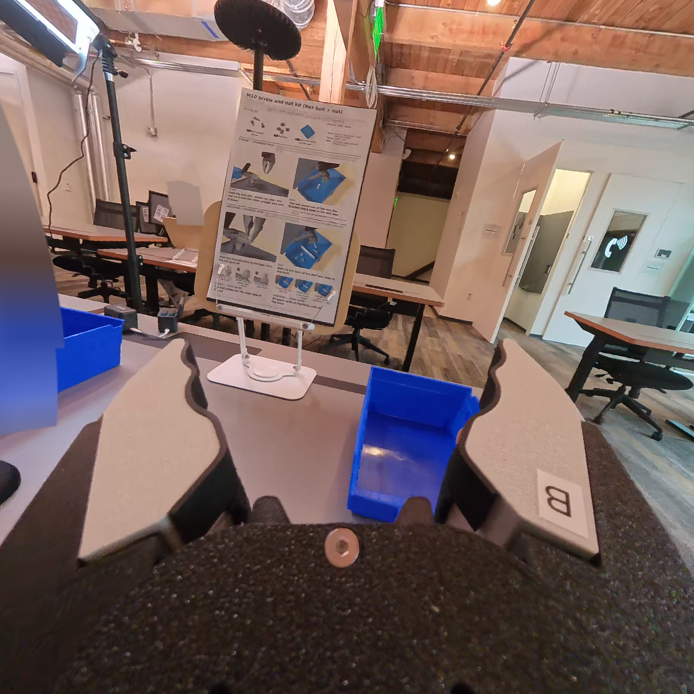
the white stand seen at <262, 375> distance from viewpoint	683mm
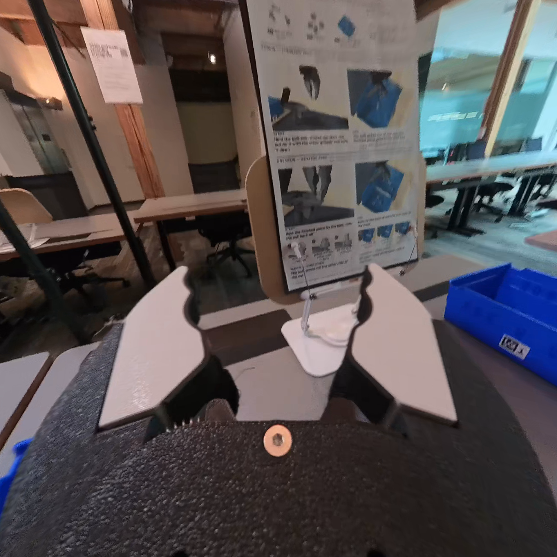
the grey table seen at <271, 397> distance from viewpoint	404mm
